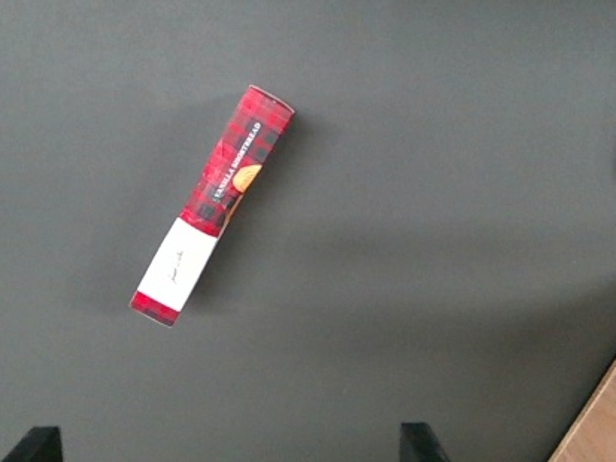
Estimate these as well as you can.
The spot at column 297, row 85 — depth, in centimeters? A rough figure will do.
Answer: 53 centimeters.
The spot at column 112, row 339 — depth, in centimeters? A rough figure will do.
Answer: 57 centimeters.
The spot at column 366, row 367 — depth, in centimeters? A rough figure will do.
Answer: 60 centimeters.
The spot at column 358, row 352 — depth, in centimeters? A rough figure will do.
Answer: 60 centimeters.
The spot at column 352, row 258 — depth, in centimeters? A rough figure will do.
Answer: 58 centimeters.
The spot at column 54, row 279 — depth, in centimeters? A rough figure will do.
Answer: 56 centimeters.
